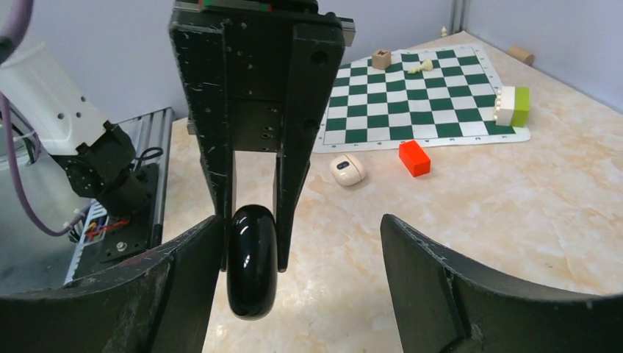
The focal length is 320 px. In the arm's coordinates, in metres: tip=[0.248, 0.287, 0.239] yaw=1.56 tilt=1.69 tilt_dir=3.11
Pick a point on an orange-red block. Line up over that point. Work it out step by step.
Orange-red block: pixel (413, 157)
Spot straight below the gripper: below the image
Gap right in the image ≈ 0.123 m
Gap up in the image ≈ 0.253 m
Image right, in the arm's axes = (cos(yaw), sin(yaw)) = (cos(1.56), sin(1.56)) = (0.011, 1.000)
Image up, in the arm's axes = (-sin(yaw), cos(yaw)) = (-1.000, 0.011)
Move = gap right × image right + gap up × image up = 0.123 × (0.011, 1.000) + 0.253 × (-1.000, 0.011) = (-0.252, 0.126) m
Goal = tip + move = (0.248, 0.287) + (-0.252, 0.126) = (-0.004, 0.413) m
Length of the move = √((-0.252)² + 0.126²) = 0.282 m
Lined up to begin with (within 0.02 m)? 0.282 ≥ 0.02, so no
